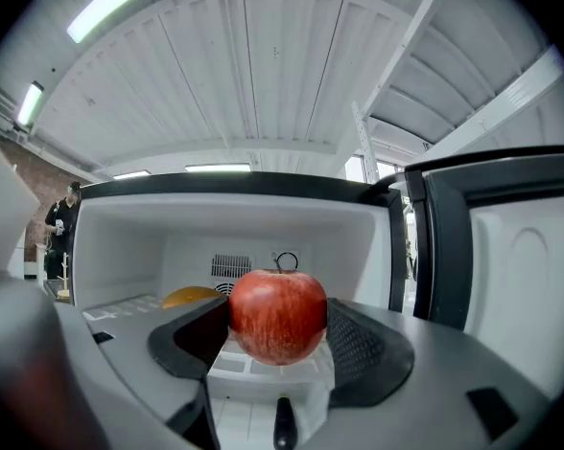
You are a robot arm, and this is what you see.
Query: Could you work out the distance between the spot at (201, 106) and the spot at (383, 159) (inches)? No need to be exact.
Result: 187 inches.
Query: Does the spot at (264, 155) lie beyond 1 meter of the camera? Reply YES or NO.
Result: YES.
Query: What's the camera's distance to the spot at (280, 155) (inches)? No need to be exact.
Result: 100 inches.
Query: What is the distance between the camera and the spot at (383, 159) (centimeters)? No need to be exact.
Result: 374 centimeters.
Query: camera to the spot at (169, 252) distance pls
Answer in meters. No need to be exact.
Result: 0.28 meters.
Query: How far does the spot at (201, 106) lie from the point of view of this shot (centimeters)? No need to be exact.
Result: 140 centimeters.
